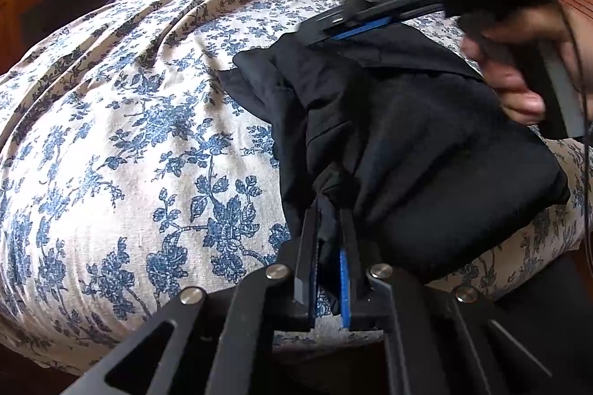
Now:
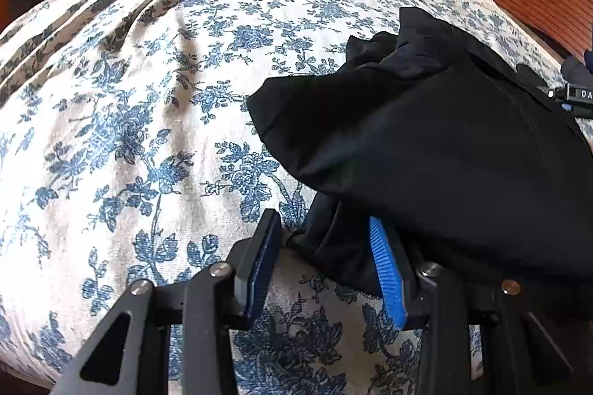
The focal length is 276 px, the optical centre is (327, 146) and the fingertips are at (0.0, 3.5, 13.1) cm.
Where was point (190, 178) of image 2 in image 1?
[232, 146]
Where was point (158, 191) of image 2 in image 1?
[209, 154]
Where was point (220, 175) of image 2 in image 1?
[253, 144]
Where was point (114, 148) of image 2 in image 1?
[170, 130]
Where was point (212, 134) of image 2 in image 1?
[243, 122]
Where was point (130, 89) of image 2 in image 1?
[169, 95]
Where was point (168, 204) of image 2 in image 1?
[219, 160]
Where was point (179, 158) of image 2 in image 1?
[222, 135]
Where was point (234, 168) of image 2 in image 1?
[262, 141]
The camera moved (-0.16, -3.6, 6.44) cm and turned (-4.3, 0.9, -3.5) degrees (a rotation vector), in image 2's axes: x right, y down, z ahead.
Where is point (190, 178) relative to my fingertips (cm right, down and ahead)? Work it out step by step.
Match in image 1: (232, 146)
Lens distortion: large, but it has little effect on this depth
Corrected for the turn = (232, 146) rotated by (4.3, -0.9, 3.5) degrees = (228, 119)
Shift in y = 119 - 178 = -59 px
Pixels from centre = 119 - 146 = -27 px
Depth = (focal length * move down - pixels from centre * move ahead) / shift = (276 * (-3.6) - (-27) * 6.44) / (-59) = (-993.6 - (-173.88)) / (-59) = -819.72 / (-59) = 13.9 cm
Right of the camera ≈ -7.6 cm
Down from the camera ≈ 1.8 cm
Offset = (right, down, depth) - fingertips = (-7.6, 1.8, 13.9) - (0.0, 3.5, 13.1) = (-7.6, -1.7, 0.8) cm
Between the fingers? no
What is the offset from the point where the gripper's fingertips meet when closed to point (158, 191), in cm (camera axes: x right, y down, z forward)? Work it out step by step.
Match in image 1: (209, 154)
Lens distortion: too large to triangulate
Estimated depth ≈ 11.8 cm
Right of the camera ≈ -8.5 cm
Down from the camera ≈ 2.2 cm
Offset = (right, down, depth) - fingertips = (-8.5, 2.2, 11.8) - (0.0, 3.5, 13.1) = (-8.5, -1.3, -1.3) cm
Between the fingers? no
